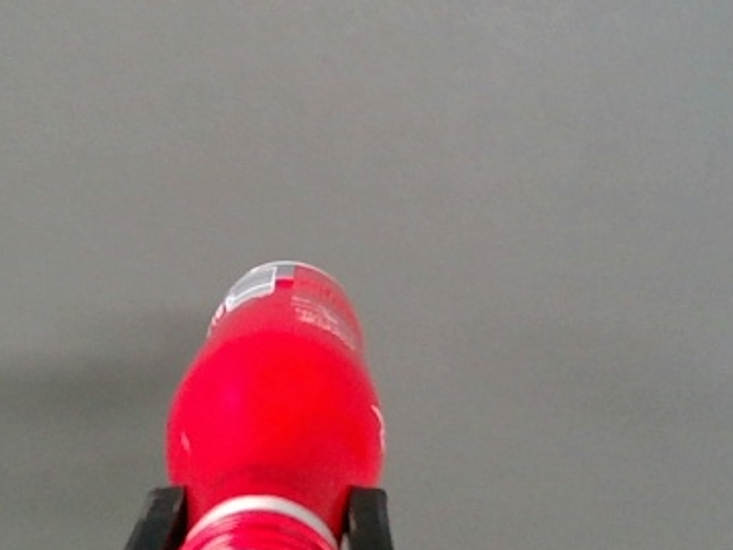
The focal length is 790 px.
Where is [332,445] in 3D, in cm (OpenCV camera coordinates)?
(-0.7, 3.6, 16.6)

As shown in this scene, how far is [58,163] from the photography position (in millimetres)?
443

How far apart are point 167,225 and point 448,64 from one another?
0.636 ft

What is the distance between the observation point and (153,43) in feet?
1.445

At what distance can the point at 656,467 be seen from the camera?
0.553 metres

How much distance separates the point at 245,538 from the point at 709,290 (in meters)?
0.478

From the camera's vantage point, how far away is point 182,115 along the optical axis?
1.479 ft

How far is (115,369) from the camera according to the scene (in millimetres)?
473

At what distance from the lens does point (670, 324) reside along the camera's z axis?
0.534 m

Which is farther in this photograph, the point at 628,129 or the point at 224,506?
the point at 628,129

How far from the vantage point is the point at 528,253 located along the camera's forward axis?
506 millimetres

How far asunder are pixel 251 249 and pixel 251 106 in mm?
85

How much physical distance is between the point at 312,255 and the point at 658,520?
309 mm

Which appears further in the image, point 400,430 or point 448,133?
point 400,430

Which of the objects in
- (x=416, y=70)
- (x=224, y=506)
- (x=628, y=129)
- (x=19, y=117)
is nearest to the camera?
(x=224, y=506)

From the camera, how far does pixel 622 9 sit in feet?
1.596

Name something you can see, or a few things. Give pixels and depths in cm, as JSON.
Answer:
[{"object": "bottle", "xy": [273, 404], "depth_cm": 16.8}]

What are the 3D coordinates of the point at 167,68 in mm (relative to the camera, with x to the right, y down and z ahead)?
(-115, -120, 444)
